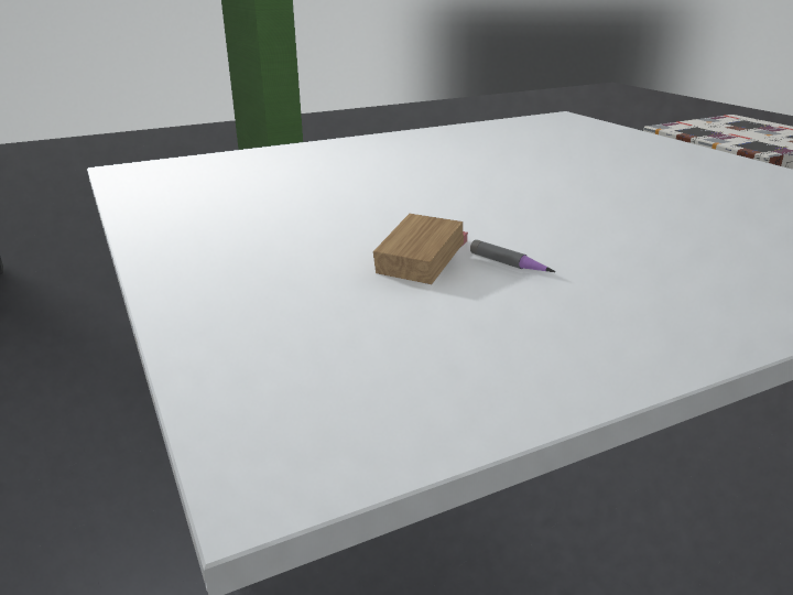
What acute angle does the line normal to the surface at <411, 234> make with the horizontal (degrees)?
80
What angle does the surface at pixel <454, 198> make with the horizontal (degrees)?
0
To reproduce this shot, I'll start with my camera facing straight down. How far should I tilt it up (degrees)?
64
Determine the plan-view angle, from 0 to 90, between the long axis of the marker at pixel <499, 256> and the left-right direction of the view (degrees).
44
